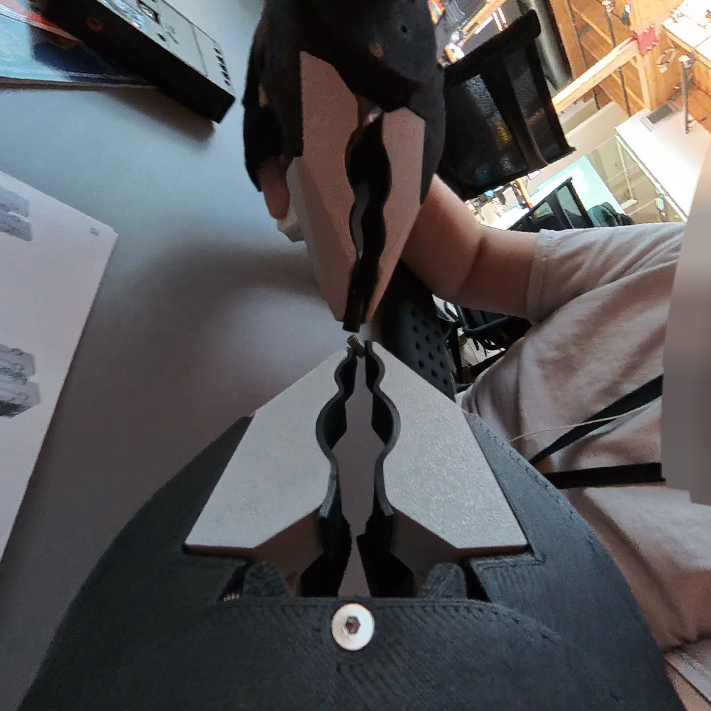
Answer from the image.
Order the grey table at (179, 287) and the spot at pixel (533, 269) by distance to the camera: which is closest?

The nearer one is the grey table at (179, 287).

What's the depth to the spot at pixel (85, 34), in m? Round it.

Estimated at 0.22 m.

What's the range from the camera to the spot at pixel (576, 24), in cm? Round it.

Close to 521 cm.

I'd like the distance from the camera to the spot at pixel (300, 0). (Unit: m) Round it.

Around 0.15 m.

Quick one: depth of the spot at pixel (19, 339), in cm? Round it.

Maybe 13 cm.

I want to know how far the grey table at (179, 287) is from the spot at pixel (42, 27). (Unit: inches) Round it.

Around 6 in.

